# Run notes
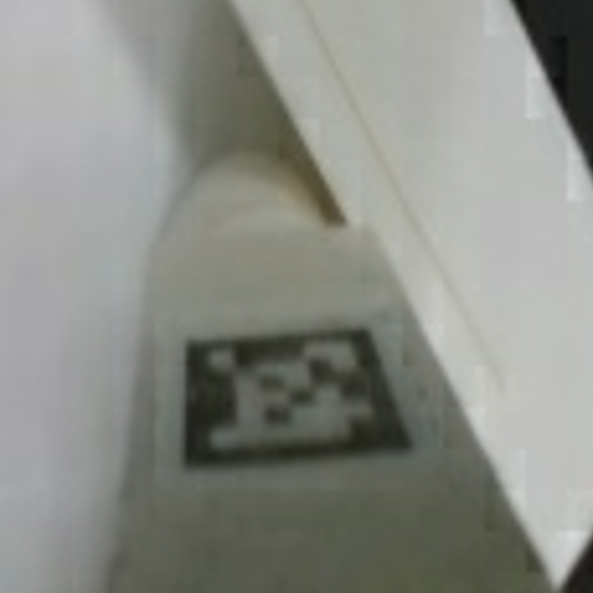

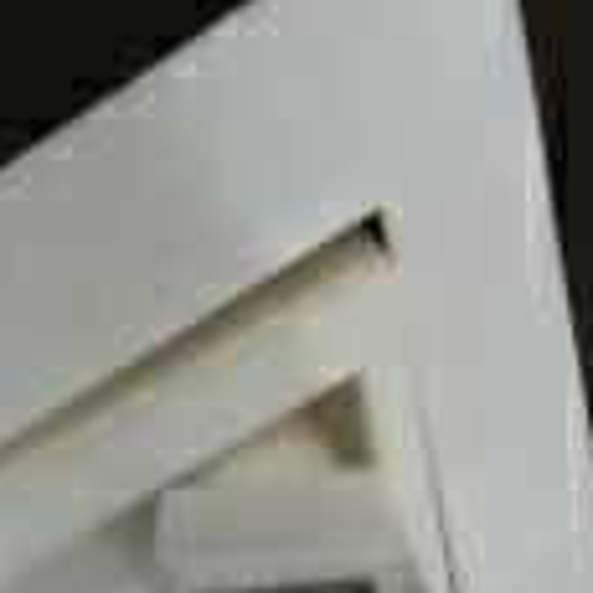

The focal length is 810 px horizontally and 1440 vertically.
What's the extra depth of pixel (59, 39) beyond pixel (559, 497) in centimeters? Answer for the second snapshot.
Roughly 2.2 cm.
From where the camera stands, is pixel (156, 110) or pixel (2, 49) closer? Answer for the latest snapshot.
Pixel (156, 110) is closer to the camera.
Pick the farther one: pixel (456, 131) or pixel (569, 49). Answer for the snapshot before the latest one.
Looks like pixel (569, 49).
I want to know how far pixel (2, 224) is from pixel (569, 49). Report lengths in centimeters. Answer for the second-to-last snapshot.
Best guess: 9.7 cm.
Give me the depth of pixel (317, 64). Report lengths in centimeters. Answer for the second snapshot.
Roughly 10.5 cm from the viewpoint.
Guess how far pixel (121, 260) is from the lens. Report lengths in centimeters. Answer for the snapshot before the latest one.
It's roughly 13.5 cm from the lens.
